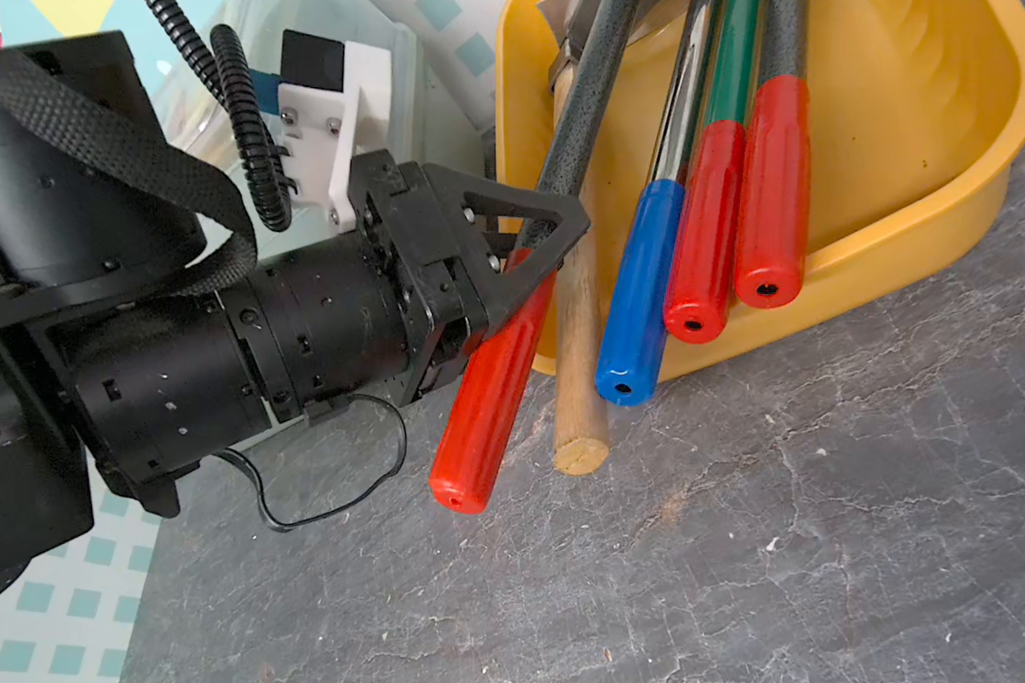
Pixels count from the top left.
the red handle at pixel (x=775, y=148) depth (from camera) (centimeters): 25
